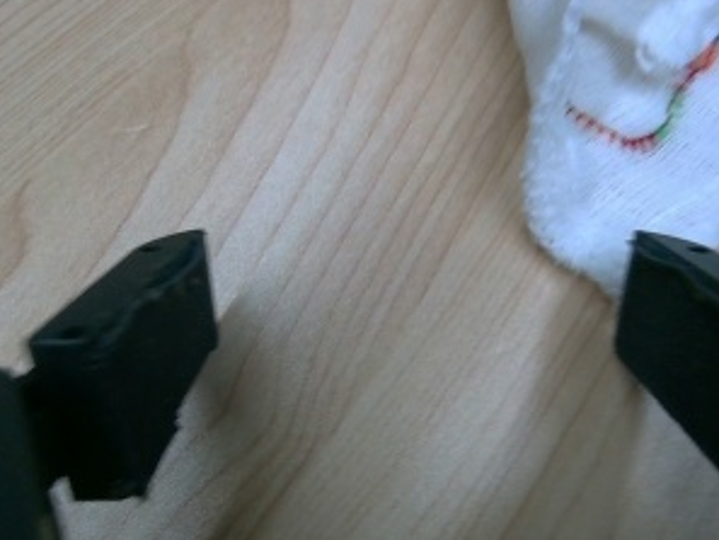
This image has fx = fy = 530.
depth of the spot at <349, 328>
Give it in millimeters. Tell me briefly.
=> The camera is separated from the spot at <349, 328> by 102 mm.
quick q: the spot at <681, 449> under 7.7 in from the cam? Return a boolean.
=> true
